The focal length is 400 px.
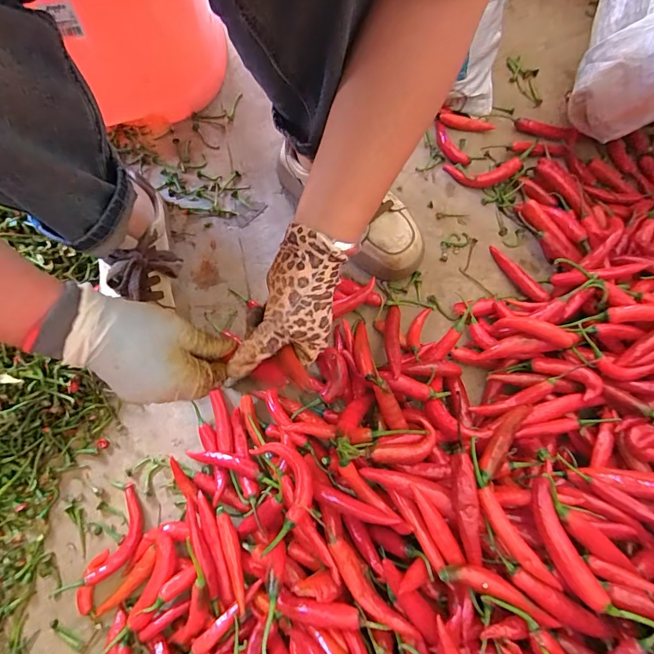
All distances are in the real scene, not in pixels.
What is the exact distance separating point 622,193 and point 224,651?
2.406 ft

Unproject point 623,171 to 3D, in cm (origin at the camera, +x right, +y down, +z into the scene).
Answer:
(43.1, -23.0, 60.3)

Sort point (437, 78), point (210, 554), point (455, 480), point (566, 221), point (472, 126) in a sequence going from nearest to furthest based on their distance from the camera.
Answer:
point (437, 78) < point (455, 480) < point (210, 554) < point (566, 221) < point (472, 126)

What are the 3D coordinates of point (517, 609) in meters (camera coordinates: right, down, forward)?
(0.151, 0.224, 0.350)

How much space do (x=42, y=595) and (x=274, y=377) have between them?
385mm

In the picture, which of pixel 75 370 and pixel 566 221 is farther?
pixel 566 221

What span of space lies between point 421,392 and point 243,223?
13.21 inches

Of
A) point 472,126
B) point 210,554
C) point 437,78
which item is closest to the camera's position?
point 437,78

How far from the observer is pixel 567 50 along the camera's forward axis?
64.7cm

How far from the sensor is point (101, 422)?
1.596 ft

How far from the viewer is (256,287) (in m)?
0.55

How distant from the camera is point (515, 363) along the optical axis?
498 millimetres

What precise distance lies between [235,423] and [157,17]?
1.807ft

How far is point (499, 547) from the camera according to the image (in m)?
0.38

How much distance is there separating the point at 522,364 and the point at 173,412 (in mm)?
424

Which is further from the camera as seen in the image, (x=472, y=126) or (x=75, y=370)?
(x=472, y=126)

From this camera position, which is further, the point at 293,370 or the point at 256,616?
the point at 256,616

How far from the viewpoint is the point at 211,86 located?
608 mm

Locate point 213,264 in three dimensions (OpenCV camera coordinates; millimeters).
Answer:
(-160, -90, 553)

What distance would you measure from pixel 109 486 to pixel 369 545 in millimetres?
304

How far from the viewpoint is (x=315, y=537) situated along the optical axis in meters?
0.40

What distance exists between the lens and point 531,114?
2.064ft

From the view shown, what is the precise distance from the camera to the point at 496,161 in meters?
0.60
